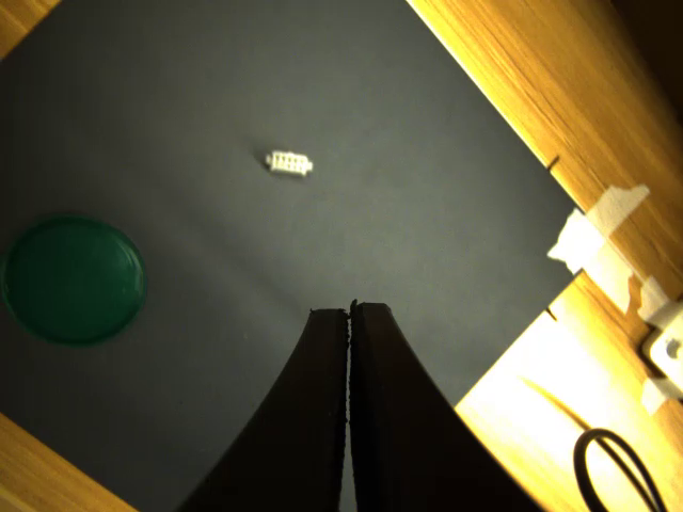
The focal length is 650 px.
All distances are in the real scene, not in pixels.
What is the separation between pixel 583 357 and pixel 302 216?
21.0 centimetres

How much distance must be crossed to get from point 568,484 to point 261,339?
232 mm

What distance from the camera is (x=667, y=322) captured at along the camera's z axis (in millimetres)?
432

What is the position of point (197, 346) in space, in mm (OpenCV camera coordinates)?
(-86, 54, 386)

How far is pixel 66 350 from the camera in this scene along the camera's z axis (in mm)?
373

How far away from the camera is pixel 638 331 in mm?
439

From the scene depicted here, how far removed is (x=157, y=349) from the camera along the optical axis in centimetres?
38.2

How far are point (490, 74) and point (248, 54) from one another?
147 millimetres

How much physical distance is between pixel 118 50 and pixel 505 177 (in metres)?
0.239

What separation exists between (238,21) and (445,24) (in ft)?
0.400

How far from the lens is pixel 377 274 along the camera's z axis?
40.1cm

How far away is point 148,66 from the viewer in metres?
0.362

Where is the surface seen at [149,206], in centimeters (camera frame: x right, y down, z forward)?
(-11.0, -2.8, 37.2)

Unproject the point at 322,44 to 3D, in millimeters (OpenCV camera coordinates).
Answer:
(-11, -123, 378)

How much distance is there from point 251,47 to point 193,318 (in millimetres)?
160

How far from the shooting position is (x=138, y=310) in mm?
376

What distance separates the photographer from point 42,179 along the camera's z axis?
0.360 metres

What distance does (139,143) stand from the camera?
367 mm
